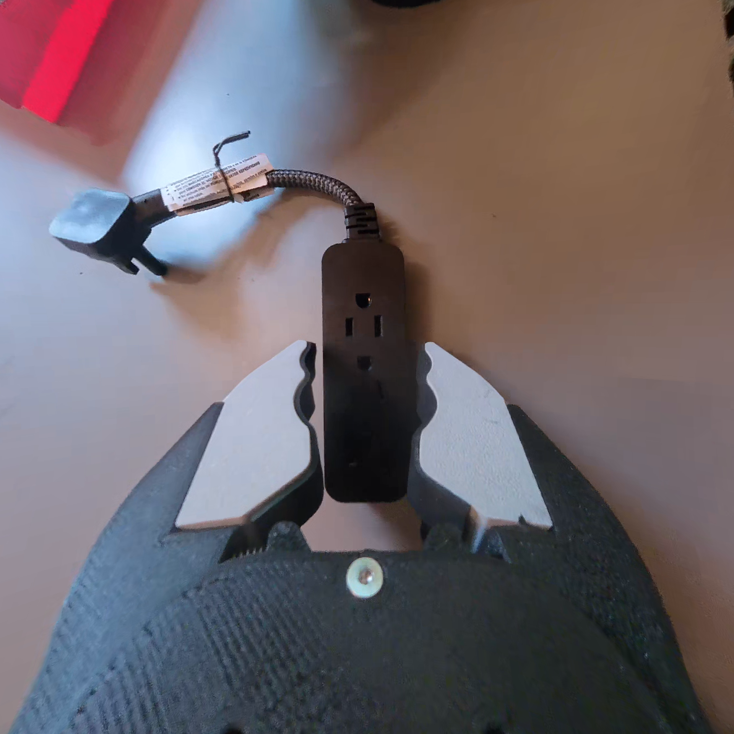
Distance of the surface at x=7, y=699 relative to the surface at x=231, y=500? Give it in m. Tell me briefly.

Approximately 0.30 meters.

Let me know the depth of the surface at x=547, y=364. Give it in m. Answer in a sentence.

The surface at x=547, y=364 sits about 0.15 meters away.

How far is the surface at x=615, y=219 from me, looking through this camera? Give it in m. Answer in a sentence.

It's 0.15 meters away.

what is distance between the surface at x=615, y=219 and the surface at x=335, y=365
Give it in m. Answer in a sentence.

It's about 0.15 meters.

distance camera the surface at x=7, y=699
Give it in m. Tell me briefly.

Close to 0.19 meters.

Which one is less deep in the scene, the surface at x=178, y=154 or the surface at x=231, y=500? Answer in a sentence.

The surface at x=231, y=500 sits closer.

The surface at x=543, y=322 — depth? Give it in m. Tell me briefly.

Depth: 0.15 meters.

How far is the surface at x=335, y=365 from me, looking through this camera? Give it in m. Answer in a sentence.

The depth is 0.14 meters.

